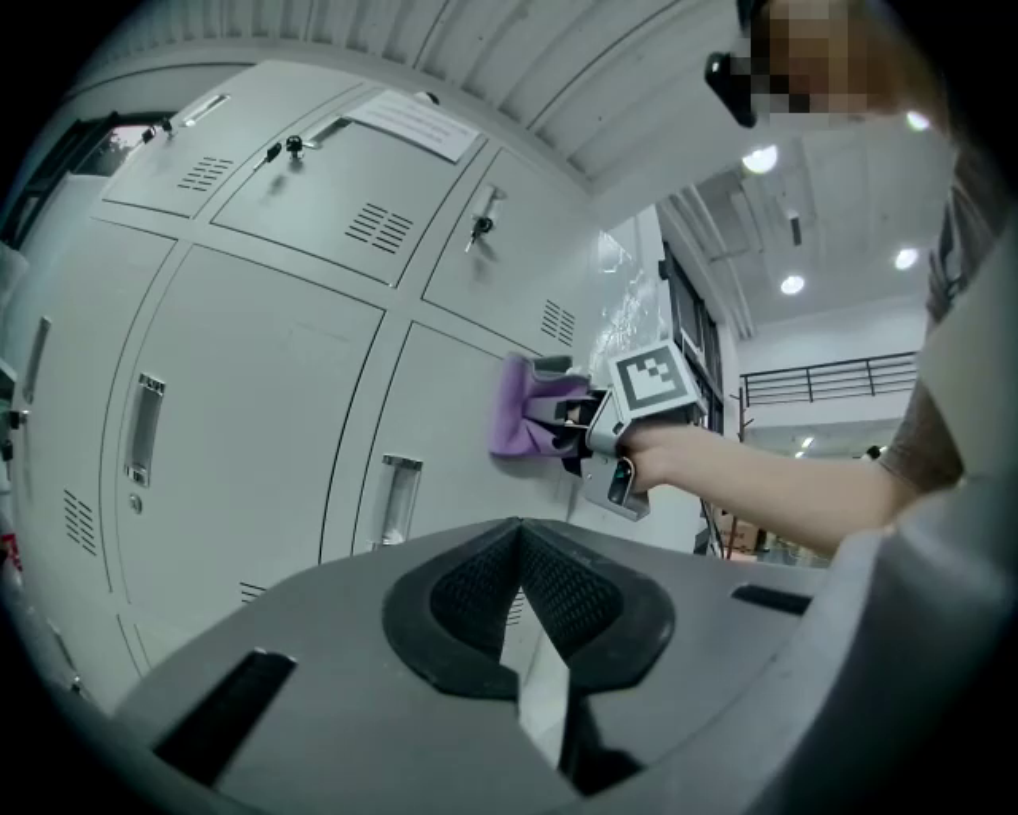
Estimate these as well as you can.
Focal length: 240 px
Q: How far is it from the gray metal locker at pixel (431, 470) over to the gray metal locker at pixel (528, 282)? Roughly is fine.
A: 303 mm
